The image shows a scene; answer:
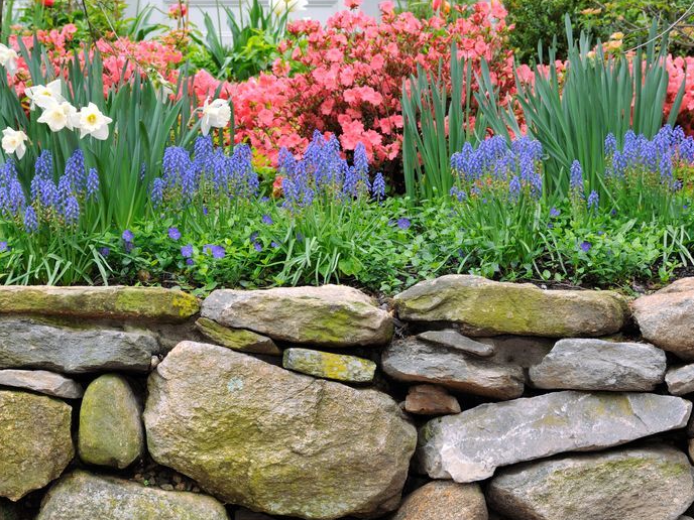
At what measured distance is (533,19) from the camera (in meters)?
7.56

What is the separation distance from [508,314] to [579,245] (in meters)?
0.46

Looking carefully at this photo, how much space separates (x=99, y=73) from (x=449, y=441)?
1.79 m

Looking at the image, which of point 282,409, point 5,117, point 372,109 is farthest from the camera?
point 372,109

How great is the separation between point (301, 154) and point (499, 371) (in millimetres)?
1897

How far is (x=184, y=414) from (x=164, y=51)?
3.15 metres

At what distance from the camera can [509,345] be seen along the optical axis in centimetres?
306

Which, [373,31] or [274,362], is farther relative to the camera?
[373,31]

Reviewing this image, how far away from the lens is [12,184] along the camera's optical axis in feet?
10.5

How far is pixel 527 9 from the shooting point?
7.56 m

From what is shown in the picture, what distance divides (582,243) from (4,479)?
1.97 meters

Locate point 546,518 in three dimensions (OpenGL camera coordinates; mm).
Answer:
(586, -762, -2940)

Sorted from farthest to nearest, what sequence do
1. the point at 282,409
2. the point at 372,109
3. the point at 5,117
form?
the point at 372,109, the point at 5,117, the point at 282,409

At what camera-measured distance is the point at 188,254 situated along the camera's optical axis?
3162 mm

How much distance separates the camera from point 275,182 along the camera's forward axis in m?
4.23

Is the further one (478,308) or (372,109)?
(372,109)

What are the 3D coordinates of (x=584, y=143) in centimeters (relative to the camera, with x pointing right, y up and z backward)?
(89, 44, -379)

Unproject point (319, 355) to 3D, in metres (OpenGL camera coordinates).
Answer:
(-0.08, -0.28, -2.96)

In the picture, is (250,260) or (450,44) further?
(450,44)

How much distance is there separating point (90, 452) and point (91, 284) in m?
0.57

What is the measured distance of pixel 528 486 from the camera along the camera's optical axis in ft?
9.67

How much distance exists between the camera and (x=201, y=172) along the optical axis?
3479 millimetres

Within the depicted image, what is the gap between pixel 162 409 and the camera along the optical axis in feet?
9.72
